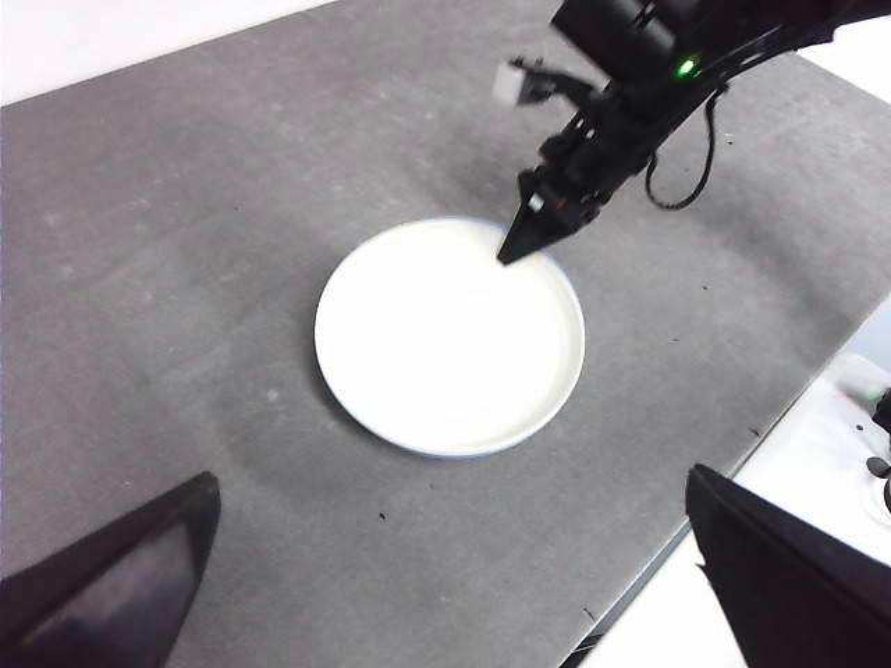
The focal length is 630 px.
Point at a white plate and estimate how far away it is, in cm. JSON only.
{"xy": [450, 348], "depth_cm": 52.9}
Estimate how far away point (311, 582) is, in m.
0.429
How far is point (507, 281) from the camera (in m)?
0.568
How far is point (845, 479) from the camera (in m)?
0.513
